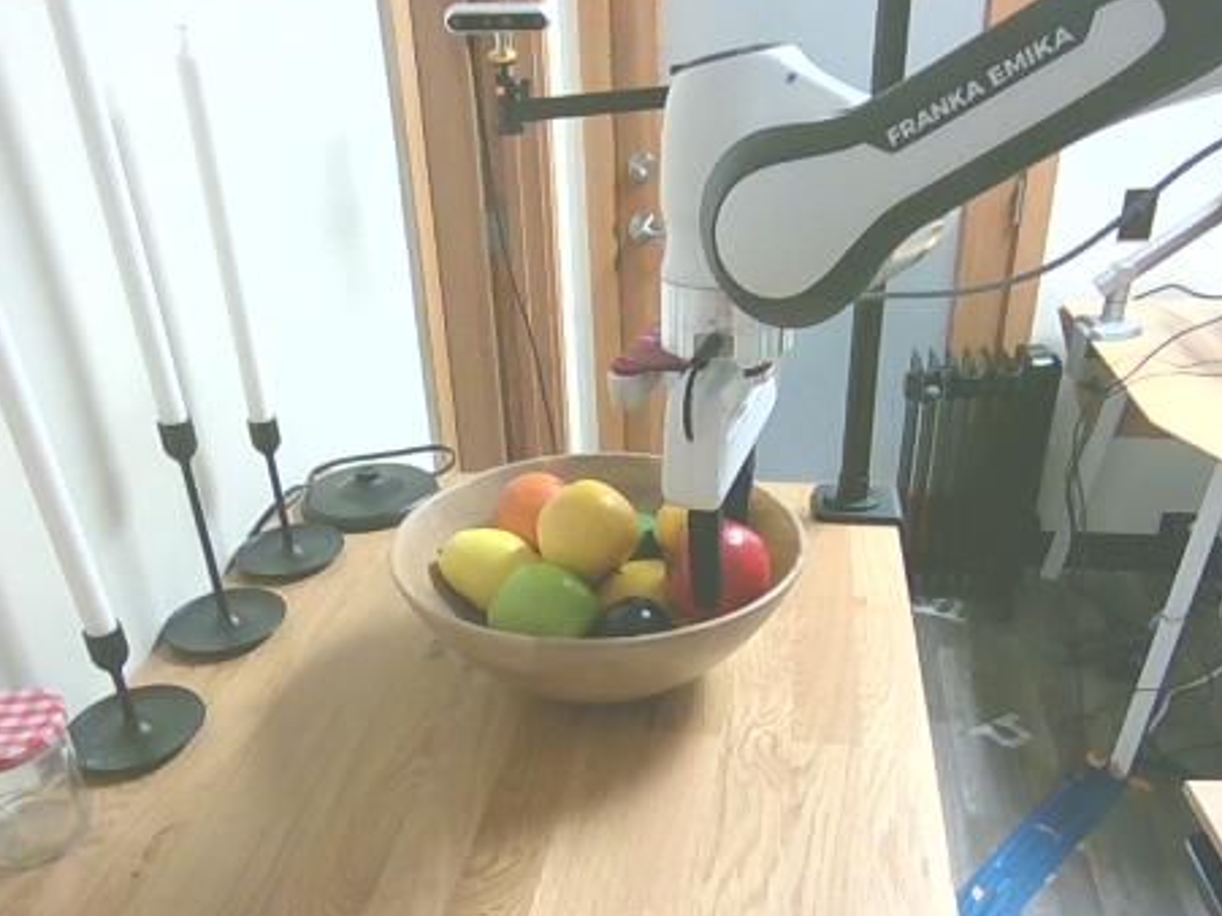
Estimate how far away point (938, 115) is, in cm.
47.0
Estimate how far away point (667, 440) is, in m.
0.65
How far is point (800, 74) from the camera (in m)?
0.59
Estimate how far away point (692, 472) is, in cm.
64.7
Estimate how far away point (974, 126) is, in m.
0.47
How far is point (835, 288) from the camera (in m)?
0.52
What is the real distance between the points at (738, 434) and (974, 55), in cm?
27.0
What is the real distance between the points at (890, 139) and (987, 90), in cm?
4.3
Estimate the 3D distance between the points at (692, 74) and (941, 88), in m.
0.18
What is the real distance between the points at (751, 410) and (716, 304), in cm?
9.4
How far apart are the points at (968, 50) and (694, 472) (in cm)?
26.4
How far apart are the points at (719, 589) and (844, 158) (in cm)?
31.4
